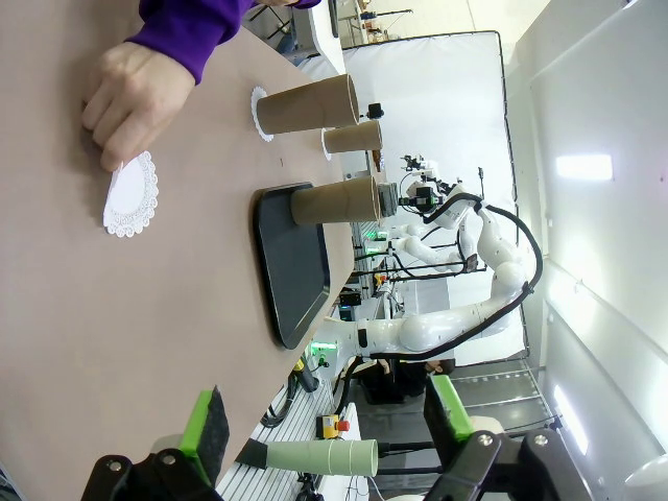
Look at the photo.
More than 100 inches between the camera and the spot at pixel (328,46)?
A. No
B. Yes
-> A
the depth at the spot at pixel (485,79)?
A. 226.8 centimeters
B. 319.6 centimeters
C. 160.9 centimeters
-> B
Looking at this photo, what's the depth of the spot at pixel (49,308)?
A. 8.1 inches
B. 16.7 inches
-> A
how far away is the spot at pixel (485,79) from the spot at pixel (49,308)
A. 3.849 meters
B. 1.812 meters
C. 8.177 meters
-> A
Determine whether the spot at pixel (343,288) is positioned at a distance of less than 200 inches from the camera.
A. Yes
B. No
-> A
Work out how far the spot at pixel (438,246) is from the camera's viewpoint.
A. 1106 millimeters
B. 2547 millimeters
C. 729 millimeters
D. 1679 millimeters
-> B
